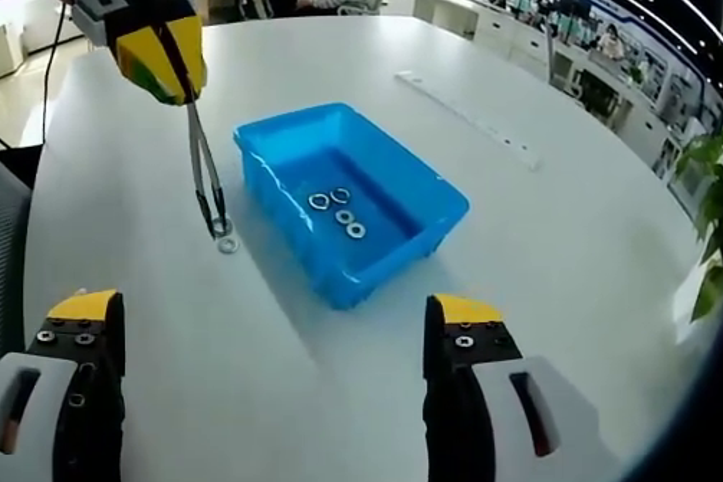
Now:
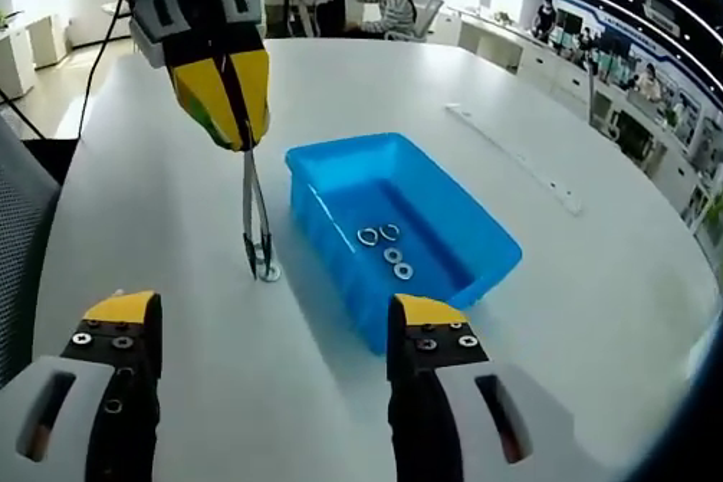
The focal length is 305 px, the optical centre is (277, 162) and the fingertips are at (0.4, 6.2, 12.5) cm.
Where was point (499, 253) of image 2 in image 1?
[446, 206]
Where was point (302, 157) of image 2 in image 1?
[250, 133]
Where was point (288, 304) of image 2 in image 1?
[249, 272]
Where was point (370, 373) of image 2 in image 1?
[330, 327]
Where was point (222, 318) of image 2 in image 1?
[187, 294]
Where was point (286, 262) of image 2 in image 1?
[244, 233]
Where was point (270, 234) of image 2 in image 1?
[222, 194]
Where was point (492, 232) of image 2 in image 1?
[438, 187]
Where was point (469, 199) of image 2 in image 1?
[413, 158]
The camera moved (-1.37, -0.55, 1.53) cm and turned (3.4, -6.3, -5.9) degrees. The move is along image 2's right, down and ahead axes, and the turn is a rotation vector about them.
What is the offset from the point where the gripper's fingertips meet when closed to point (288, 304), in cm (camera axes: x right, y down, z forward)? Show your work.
Same point in image 1: (249, 272)
Lens distortion: too large to triangulate
Depth by eye: about 18.8 cm
Right of the camera: about 0.7 cm
Down from the camera: about 9.5 cm
From the fingertips = (right, down, depth) - fingertips = (0.7, 9.5, 18.8) - (0.4, 6.2, 12.5) = (0.3, 3.3, 6.3) cm
Between the fingers? no
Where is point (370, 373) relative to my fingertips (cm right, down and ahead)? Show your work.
Same point in image 1: (330, 327)
Lens distortion: too large to triangulate
Depth by eye: about 14.6 cm
Right of the camera: about 5.6 cm
Down from the camera: about 12.8 cm
From the fingertips = (right, down, depth) - fingertips = (5.6, 12.8, 14.6) - (0.4, 6.2, 12.5) = (5.2, 6.6, 2.1) cm
Between the fingers? no
